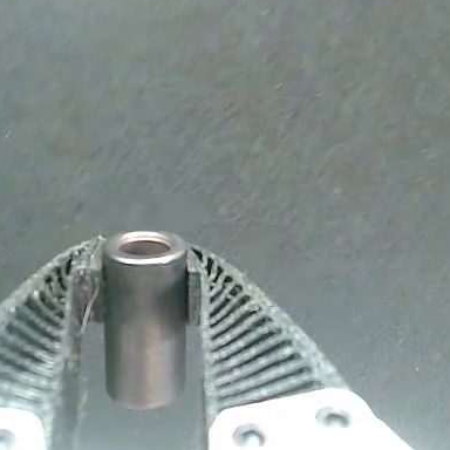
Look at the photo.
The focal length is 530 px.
Prompt: Hey, how wide's the upright grey sleeve?
Response: 0.020 meters.

Prompt: Looking at this picture, how long is the upright grey sleeve?
Response: 0.041 meters.

Prompt: What's the z-distance of the upright grey sleeve from the camera?
Response: 0.120 meters.

